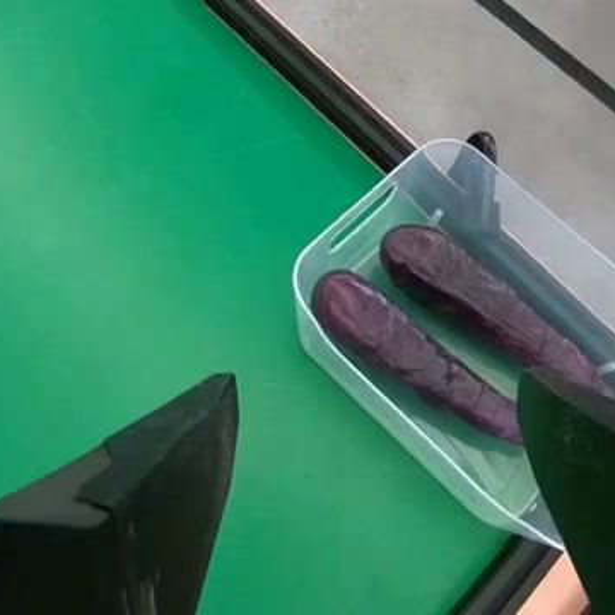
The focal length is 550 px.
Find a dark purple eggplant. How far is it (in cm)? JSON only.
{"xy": [364, 323], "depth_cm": 30.8}
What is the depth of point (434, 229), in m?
0.34
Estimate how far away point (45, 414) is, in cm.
31.4
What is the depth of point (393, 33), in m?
1.54
